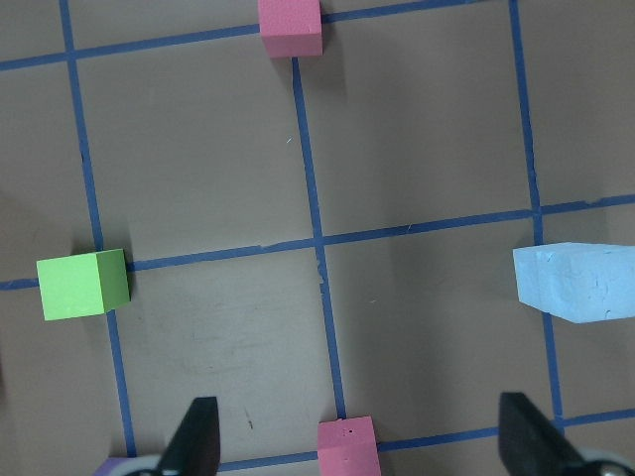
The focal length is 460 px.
Prompt: Judge whether point (360,456) lies more than 30 centimetres away from the camera. Yes or no?
Response: Yes

Prompt: what is distance of point (301,253) to the camera
I need it in centimetres. Tell me briefly.
Response: Roughly 50.4 centimetres from the viewpoint.

Prompt: What's the range from the camera to point (165,147) (centimetres)? Answer in a sentence.
Response: I'd say 50.1 centimetres.

Prompt: Compute the depth of point (199,64) in camera coordinates. I need it in centimetres. Tell me briefly.
Response: Approximately 49.7 centimetres.

Prompt: Find the depth of point (184,60). I need it in centimetres. Tell me briefly.
Response: Looks like 49.7 centimetres.

Prompt: Measure point (98,145) to point (199,64), straight line. I need it in centimetres. Answer in a sentence.
Response: I get 14.1 centimetres.

Prompt: What depth does the camera see point (78,59) at (centimetres)? Tell me briefly.
Response: Maybe 49.7 centimetres.

Prompt: Is point (98,145) more than 90 centimetres from where the picture was taken? Yes or no?
Response: No

